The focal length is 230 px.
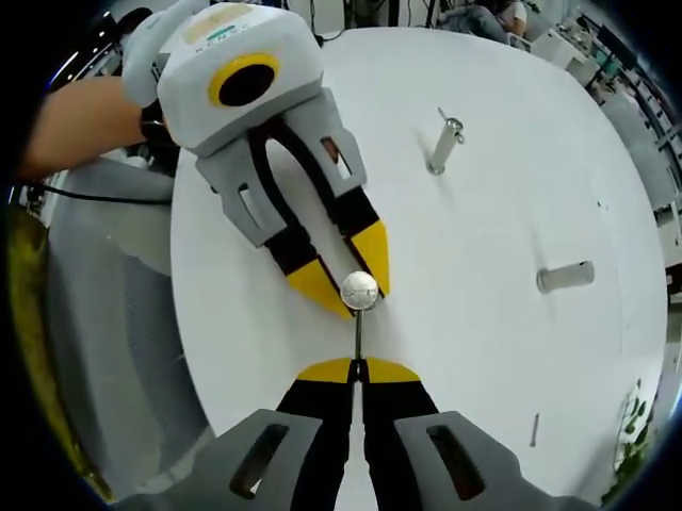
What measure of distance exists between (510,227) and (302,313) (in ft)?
0.686

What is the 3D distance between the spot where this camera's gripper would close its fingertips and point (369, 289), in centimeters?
4.7

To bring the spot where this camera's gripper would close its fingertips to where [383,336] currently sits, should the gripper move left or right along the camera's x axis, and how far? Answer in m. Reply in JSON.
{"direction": "right", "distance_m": 0.020}

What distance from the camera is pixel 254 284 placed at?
181mm

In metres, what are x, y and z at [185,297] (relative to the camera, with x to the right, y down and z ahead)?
(-0.168, 0.038, 0.182)

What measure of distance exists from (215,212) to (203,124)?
15.4cm

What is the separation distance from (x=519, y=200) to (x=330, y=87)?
26.2 cm

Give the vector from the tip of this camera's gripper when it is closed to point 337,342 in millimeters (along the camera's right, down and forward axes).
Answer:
(-15, 3, 43)

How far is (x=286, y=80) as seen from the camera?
0.237ft

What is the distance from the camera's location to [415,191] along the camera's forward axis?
19.1 centimetres

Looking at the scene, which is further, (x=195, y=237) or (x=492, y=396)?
(x=195, y=237)

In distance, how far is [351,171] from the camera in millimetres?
116

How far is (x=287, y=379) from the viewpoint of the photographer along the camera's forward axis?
0.163 metres

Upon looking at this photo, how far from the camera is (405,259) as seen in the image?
179 mm

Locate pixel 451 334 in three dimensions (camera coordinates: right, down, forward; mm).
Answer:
(81, 61, 164)

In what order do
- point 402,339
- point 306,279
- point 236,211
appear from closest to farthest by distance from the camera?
1. point 236,211
2. point 306,279
3. point 402,339

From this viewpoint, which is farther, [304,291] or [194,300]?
[194,300]

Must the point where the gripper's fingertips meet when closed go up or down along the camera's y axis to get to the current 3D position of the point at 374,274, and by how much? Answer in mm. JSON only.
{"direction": "up", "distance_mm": 53}

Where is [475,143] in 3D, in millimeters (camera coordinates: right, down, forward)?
(139, -131, 201)

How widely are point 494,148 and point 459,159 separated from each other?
60 millimetres

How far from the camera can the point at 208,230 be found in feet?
0.639

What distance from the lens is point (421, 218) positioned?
0.185 metres

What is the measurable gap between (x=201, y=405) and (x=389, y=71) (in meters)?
0.469

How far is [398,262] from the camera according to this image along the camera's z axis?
0.179 meters

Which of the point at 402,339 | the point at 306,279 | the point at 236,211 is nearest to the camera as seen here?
the point at 236,211

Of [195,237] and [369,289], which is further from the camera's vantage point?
[195,237]

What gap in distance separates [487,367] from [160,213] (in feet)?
1.290
